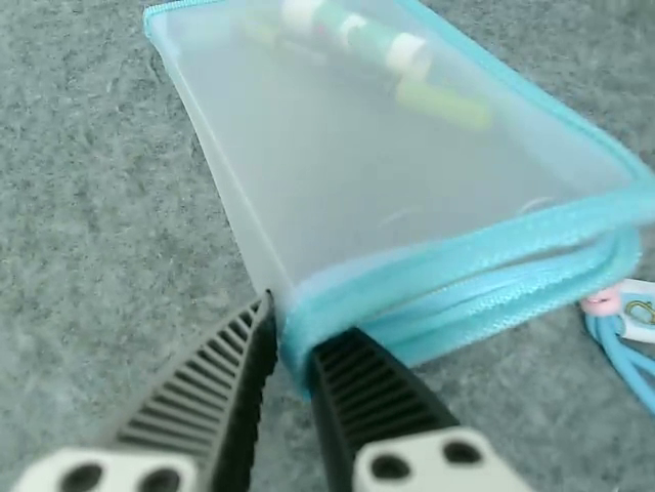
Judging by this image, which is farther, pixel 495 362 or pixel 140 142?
pixel 140 142

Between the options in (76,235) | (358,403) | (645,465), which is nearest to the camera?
(358,403)

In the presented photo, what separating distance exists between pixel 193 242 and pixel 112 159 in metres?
0.063

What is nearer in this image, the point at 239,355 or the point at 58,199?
the point at 239,355

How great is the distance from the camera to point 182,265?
19.6 cm

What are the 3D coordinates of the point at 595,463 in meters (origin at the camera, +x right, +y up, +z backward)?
(0.091, -0.071, -0.157)

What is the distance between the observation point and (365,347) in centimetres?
9.6

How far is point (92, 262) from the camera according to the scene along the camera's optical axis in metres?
0.199

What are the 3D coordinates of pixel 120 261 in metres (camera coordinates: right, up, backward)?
(-0.089, -0.003, -0.198)

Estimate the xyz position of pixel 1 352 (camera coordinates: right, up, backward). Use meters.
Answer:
(-0.130, -0.039, -0.184)

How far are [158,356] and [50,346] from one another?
0.045 m

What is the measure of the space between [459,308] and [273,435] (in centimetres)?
8.8

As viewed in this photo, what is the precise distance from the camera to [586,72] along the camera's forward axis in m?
0.211

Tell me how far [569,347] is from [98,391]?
0.581 feet

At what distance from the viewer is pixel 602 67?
211mm

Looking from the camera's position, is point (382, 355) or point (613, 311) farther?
point (613, 311)

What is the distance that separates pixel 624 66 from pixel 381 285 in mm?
189

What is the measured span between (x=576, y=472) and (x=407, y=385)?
0.369 ft

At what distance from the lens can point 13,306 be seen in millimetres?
191

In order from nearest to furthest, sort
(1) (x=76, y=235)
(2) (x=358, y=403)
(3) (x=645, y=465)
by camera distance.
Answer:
(2) (x=358, y=403) < (3) (x=645, y=465) < (1) (x=76, y=235)

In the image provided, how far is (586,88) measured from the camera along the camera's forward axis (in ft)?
0.683

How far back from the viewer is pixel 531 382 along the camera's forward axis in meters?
0.167

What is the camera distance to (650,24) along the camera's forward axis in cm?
21.8
